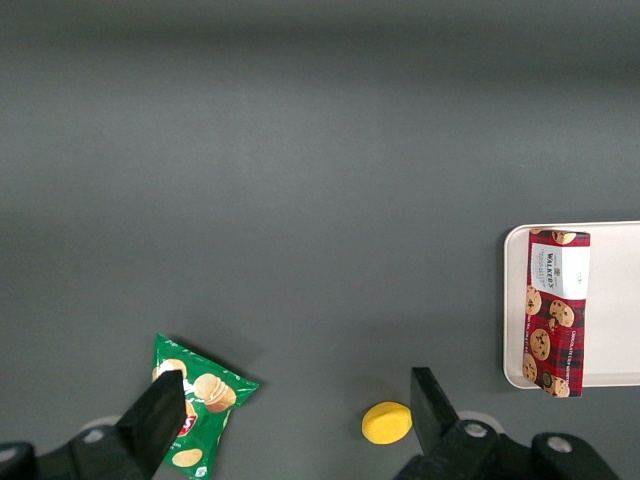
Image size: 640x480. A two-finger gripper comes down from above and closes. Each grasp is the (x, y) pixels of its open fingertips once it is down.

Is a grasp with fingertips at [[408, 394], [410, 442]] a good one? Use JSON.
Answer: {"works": false, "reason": "slips"}

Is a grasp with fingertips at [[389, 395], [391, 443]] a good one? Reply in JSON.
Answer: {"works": true}

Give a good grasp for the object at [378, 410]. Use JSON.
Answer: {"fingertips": [[356, 425], [409, 427]]}

